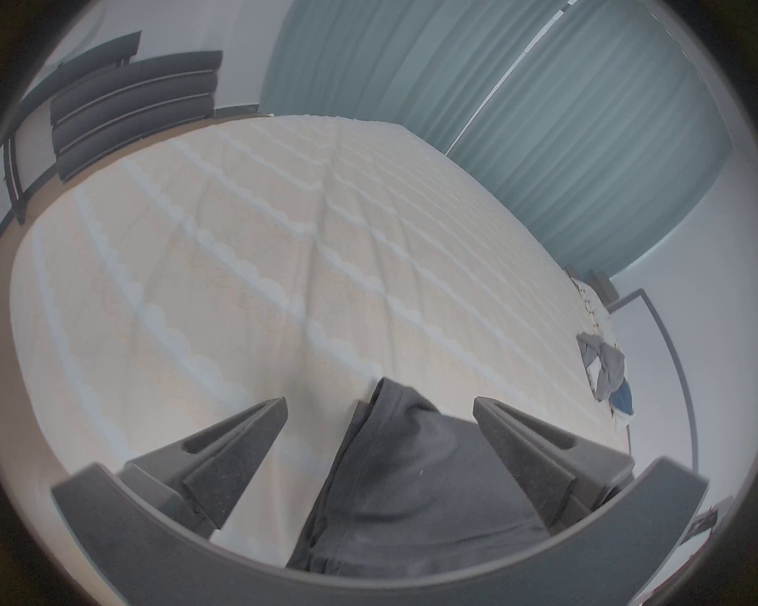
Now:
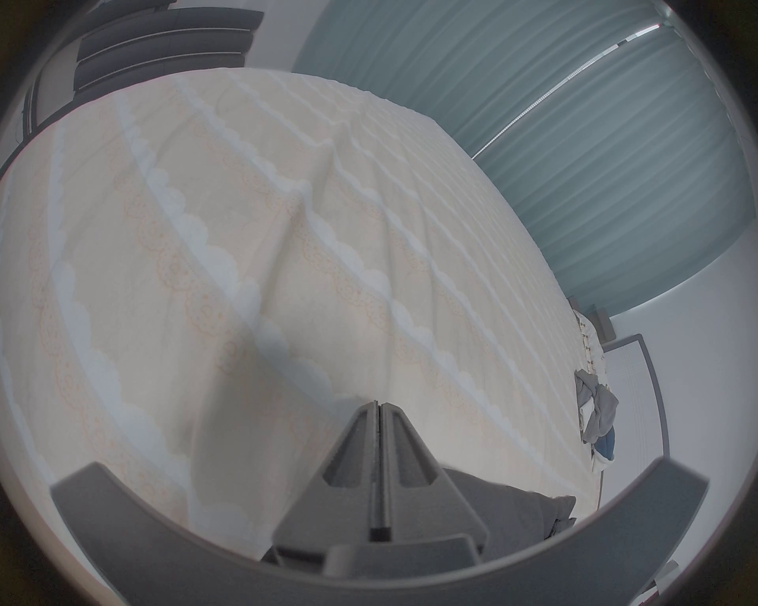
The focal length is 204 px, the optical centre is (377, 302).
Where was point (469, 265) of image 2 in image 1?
[447, 258]
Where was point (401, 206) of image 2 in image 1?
[383, 223]
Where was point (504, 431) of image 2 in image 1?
[498, 384]
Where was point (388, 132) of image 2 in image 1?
[363, 157]
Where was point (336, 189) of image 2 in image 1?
[333, 222]
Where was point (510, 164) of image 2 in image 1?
[483, 151]
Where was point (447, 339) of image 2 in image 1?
[433, 316]
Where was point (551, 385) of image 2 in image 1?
[546, 348]
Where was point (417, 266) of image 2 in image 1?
[402, 268]
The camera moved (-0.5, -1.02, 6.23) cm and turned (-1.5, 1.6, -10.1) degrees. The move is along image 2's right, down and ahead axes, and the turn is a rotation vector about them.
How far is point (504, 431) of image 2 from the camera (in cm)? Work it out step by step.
Match in image 1: (498, 384)
Lens distortion: too large to triangulate
Depth ≈ 16.5 cm
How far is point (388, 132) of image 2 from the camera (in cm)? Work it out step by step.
Match in image 1: (363, 157)
Lens distortion: too large to triangulate
Depth ≈ 30.6 cm
